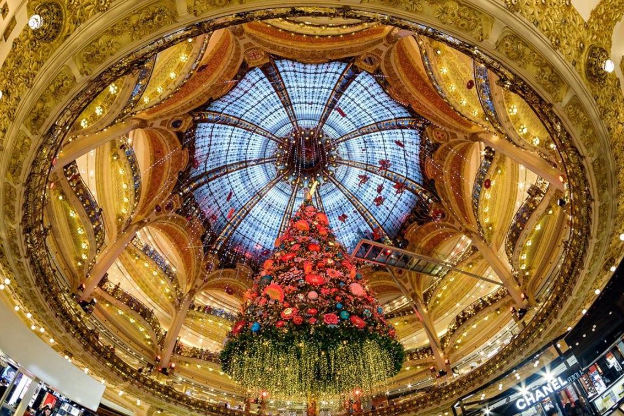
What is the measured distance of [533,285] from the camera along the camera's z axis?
45.7ft

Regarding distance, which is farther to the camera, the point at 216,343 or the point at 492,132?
the point at 216,343

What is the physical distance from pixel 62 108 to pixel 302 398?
8.40 meters

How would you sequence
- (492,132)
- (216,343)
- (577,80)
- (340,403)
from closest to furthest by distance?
(577,80) < (492,132) < (340,403) < (216,343)

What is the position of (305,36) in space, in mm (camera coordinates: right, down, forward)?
(-224, -5754, 14877)

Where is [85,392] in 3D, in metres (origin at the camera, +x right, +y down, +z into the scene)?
(-3.76, 3.07, 7.28)

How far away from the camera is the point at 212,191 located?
1968 centimetres

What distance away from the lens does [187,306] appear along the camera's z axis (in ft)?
57.5

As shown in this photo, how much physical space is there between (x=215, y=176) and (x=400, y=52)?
9.30 metres

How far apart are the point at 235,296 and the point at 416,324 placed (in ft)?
27.2

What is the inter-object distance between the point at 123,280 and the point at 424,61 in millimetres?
13590

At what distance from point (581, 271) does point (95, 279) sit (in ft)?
45.0

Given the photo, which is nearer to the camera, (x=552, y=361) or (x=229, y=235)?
(x=552, y=361)

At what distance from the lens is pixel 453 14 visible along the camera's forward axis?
7.27 metres

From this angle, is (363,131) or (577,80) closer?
(577,80)

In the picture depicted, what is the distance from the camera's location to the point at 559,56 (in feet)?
22.3

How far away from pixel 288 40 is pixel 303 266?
8.47 metres

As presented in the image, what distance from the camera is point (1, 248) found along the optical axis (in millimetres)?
8414

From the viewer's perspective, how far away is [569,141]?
315 inches

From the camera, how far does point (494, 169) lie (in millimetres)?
15684

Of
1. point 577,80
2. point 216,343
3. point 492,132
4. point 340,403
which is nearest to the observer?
point 577,80

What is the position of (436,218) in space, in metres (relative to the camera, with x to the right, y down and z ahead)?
(5.22, 0.45, 18.61)

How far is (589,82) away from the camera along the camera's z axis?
6717mm
